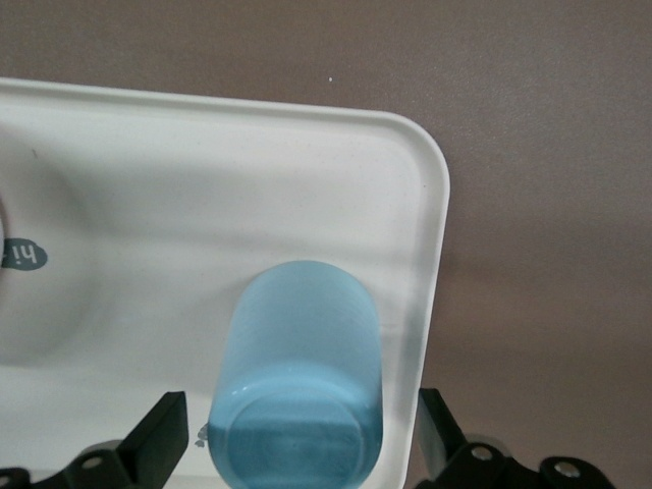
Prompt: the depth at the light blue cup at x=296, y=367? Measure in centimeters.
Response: 11.9 centimeters.

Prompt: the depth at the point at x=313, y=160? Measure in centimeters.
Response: 18.2 centimeters.

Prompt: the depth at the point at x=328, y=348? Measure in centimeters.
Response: 13.0 centimeters.

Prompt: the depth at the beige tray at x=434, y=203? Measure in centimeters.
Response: 18.7 centimeters.

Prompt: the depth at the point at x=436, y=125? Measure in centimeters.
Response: 18.2 centimeters.

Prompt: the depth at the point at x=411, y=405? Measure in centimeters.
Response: 21.3 centimeters.

